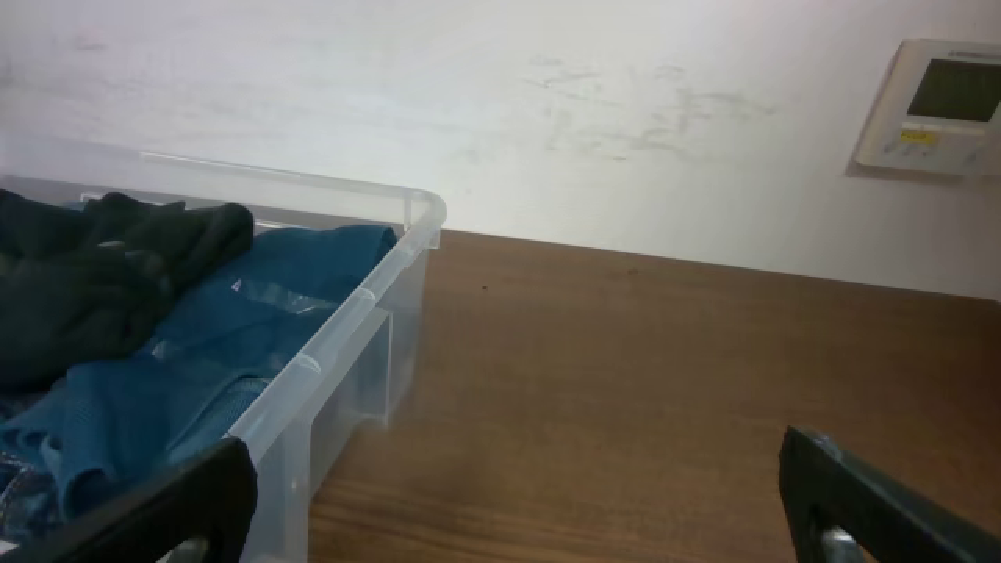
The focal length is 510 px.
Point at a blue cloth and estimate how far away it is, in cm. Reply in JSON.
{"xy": [136, 412], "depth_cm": 20.3}
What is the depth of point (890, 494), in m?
0.066
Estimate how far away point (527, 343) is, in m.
0.446
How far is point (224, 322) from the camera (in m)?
0.269
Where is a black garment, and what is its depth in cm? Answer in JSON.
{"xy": [102, 263], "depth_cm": 24.7}
